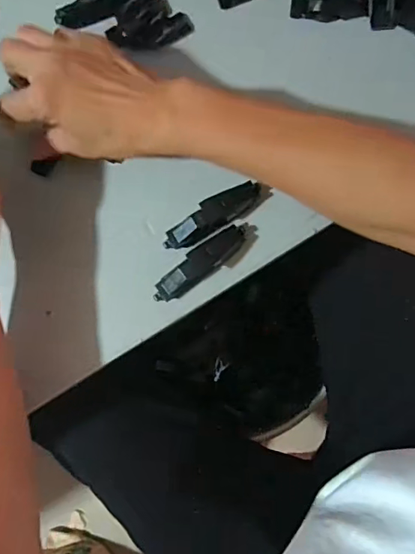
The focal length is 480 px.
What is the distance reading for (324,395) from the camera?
53.0 cm

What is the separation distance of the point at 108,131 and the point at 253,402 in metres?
0.36

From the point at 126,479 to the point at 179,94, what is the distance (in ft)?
1.31

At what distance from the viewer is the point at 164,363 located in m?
0.55

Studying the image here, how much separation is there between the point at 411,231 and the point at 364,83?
266mm

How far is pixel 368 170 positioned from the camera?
0.29 meters

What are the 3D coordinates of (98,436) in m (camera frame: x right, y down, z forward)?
(-0.116, 0.170, 0.513)

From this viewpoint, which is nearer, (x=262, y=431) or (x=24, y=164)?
(x=24, y=164)

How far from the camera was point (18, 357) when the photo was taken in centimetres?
36.8

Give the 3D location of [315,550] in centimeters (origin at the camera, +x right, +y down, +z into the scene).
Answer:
(6.3, 15.9, 28.5)

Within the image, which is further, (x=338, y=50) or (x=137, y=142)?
(x=338, y=50)

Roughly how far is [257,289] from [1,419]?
1.081 ft

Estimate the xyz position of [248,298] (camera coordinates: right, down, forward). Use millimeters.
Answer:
(49, 25, 563)

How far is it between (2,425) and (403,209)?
0.28m

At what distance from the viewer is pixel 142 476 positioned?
519 mm

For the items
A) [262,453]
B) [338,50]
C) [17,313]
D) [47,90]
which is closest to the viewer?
[47,90]

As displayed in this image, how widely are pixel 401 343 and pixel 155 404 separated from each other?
26.9 cm

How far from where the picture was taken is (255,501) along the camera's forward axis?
520mm

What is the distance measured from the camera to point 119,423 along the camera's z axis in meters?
0.53

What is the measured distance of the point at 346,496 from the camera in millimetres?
315

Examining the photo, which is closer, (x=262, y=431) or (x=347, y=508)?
(x=347, y=508)

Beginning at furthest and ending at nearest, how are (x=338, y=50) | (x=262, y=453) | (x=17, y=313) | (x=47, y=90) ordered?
(x=262, y=453) → (x=338, y=50) → (x=17, y=313) → (x=47, y=90)

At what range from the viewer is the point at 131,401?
21.05 inches
